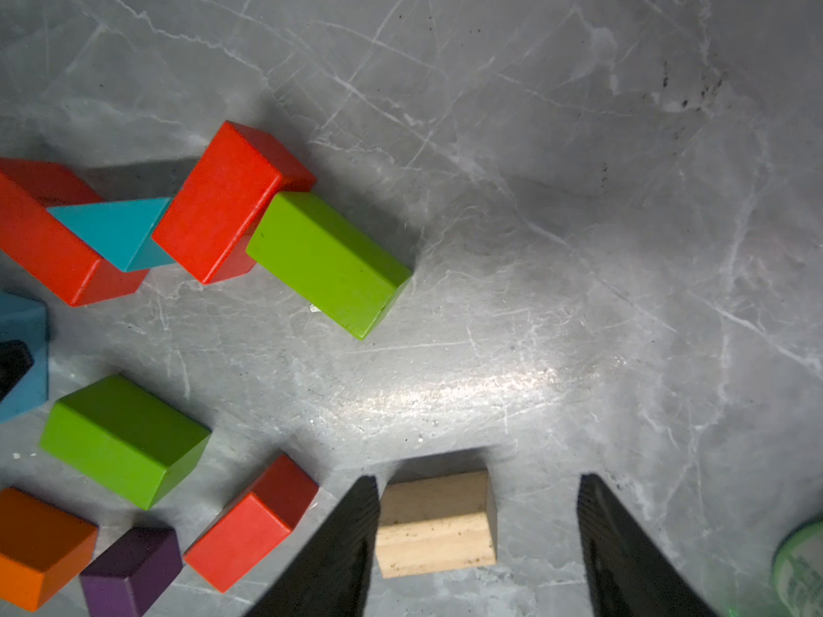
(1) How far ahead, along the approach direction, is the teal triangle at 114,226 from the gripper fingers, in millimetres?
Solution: 82 millimetres.
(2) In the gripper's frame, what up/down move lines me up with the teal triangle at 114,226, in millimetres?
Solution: Up by 46 millimetres.
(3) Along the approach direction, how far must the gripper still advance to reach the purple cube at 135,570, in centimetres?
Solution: 4.8 centimetres.
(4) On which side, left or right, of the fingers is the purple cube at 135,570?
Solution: Left.
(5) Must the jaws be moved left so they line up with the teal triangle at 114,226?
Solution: Yes.
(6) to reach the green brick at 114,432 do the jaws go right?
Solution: No.
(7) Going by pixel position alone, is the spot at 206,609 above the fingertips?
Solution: No.
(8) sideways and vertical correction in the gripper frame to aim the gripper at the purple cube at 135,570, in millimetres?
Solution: Left by 183 millimetres, down by 126 millimetres.
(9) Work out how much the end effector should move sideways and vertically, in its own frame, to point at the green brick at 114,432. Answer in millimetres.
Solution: Left by 173 millimetres, down by 46 millimetres.
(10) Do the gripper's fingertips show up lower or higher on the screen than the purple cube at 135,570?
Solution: Higher.
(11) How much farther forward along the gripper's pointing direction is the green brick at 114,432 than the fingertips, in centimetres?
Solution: 6.4 centimetres.
